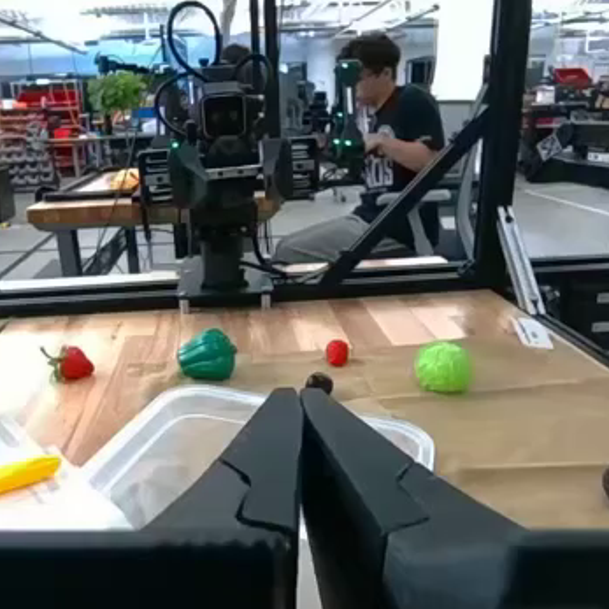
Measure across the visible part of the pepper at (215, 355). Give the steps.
Actual size ~ 5.6 cm
Opposite edges: (178, 355), (236, 355)
Size in pixels = 236 - 178 = 58 px
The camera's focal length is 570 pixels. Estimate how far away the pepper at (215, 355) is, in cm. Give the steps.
Distance = focal length * actual size / size in pixels = 570 * 5.6 / 58 = 55.0 cm
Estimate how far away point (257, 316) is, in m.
0.721
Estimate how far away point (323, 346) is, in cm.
61.8
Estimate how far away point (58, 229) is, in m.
1.745
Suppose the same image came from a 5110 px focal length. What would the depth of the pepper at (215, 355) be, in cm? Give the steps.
Distance = focal length * actual size / size in pixels = 5110 * 5.6 / 58 = 493.4 cm
